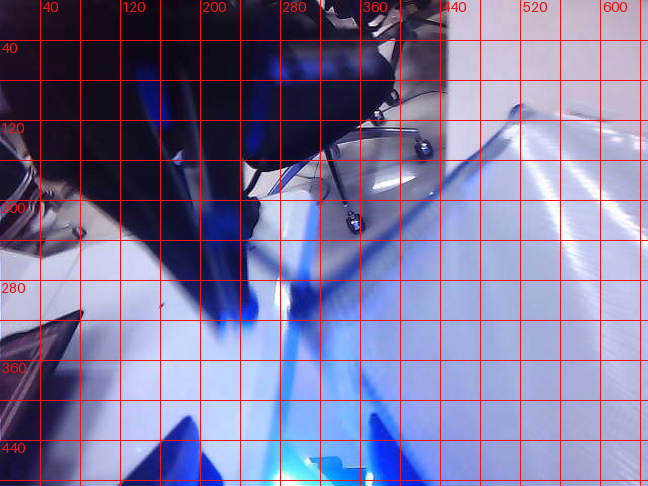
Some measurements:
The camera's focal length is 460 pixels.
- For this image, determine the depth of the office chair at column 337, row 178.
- Roughly 1.798 m from the viewpoint.
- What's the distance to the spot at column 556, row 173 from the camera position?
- The depth is 0.350 m.
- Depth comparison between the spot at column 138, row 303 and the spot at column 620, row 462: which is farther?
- The spot at column 138, row 303, by depth.
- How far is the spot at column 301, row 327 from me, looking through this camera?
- The spot at column 301, row 327 sits about 0.365 m away.
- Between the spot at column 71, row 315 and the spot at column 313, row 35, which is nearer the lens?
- Should be the spot at column 313, row 35.
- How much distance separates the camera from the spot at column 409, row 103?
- I'd say 1.992 m.
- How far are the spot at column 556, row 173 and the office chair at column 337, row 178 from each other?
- Roughly 1.468 m.
